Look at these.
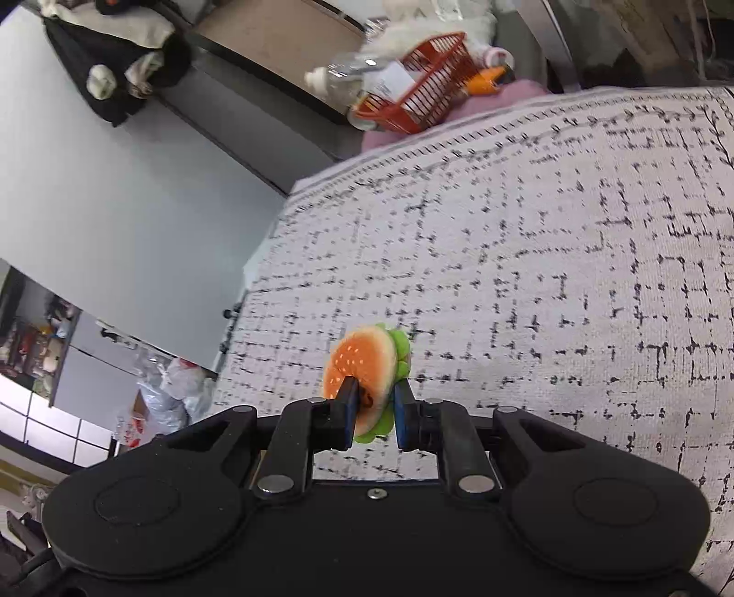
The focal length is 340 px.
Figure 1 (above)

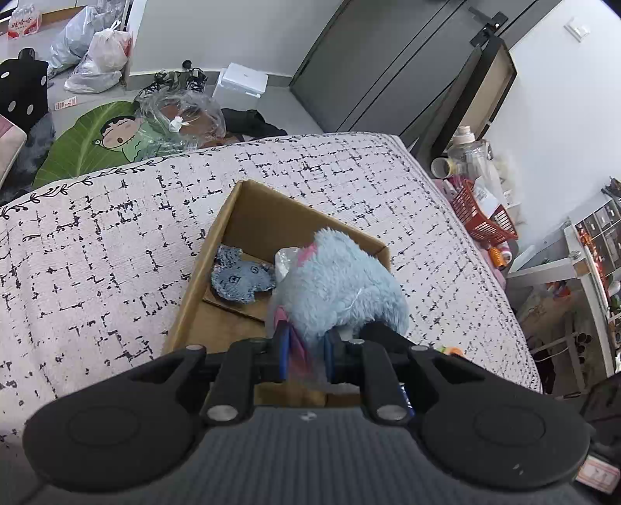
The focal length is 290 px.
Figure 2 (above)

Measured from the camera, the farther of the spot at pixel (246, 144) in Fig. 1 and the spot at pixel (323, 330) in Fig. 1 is the spot at pixel (246, 144) in Fig. 1.
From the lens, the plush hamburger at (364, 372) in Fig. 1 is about 0.138 meters away.
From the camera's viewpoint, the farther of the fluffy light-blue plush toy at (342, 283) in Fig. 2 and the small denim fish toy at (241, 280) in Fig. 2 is the small denim fish toy.
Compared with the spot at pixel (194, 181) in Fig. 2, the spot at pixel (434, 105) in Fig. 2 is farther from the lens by 0.634 meters.
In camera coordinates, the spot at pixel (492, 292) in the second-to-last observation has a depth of 0.268 meters.
